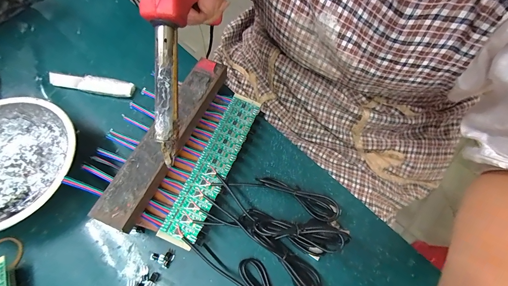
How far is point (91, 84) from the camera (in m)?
0.296
